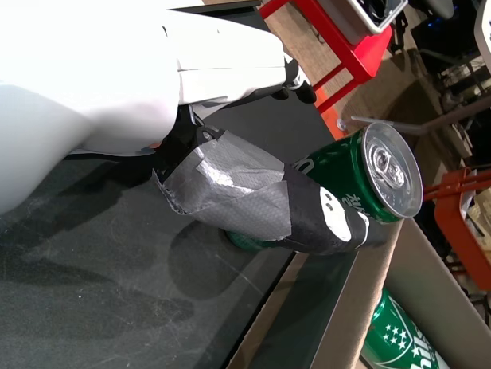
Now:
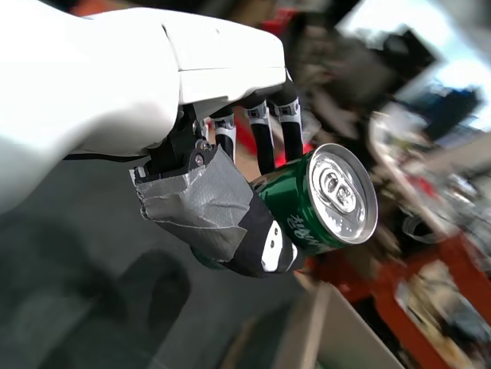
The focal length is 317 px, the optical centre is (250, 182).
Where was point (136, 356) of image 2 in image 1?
[212, 262]
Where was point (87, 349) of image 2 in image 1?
[171, 254]
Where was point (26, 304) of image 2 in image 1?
[118, 214]
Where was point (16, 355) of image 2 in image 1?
[116, 256]
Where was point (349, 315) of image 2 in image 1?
[422, 248]
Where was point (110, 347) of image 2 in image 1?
[190, 253]
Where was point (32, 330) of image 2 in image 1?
[125, 236]
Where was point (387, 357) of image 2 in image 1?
[454, 290]
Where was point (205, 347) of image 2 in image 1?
[272, 256]
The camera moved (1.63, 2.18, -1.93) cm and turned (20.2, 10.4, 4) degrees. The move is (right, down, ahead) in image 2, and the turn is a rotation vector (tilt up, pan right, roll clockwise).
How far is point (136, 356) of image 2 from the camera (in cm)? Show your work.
Match in image 1: (212, 262)
Lens distortion: small
With the camera's turn undone = (212, 262) rotated by (-20.2, -10.4, -4) degrees = (150, 412)
Shift in y = 412 - 356 = 56 px
Pixels from centre = 412 - 182 = 230 px
Depth = (focal length × move down - pixels from centre × move ahead) / shift = (317 × 2.18 - 230 × (-1.93)) / 56 = (691.06 - (-443.9)) / 56 = 1134.96 / 56 = 20.3 cm
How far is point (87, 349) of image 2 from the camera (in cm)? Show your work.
Match in image 1: (171, 254)
Lens distortion: small
With the camera's turn undone = (171, 254) rotated by (-20.2, -10.4, -4) degrees = (97, 409)
Shift in y = 409 - 349 = 60 px
Pixels from centre = 409 - 182 = 227 px
Depth = (focal length × move down - pixels from centre × move ahead) / shift = (317 × 2.18 - 227 × (-1.93)) / 60 = (691.06 - (-438.11)) / 60 = 1129.17 / 60 = 18.8 cm
